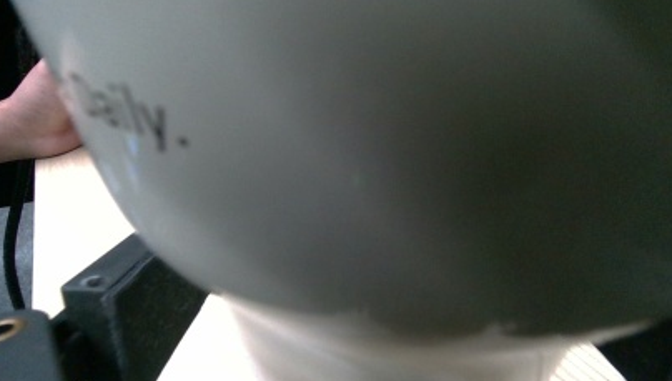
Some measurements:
Query: which is nearer, the spot at (x=14, y=112) or the spot at (x=98, y=255)
Answer in a sentence.
Result: Of the spot at (x=14, y=112) and the spot at (x=98, y=255), the shallower in depth is the spot at (x=98, y=255).
Query: Which is closer: the spot at (x=17, y=155), the spot at (x=37, y=235)? Answer in a sentence.
Result: Checking the spot at (x=17, y=155) against the spot at (x=37, y=235), the one with less depth is the spot at (x=37, y=235).
Query: The spot at (x=37, y=143): less than 64cm from camera?
Result: Yes.
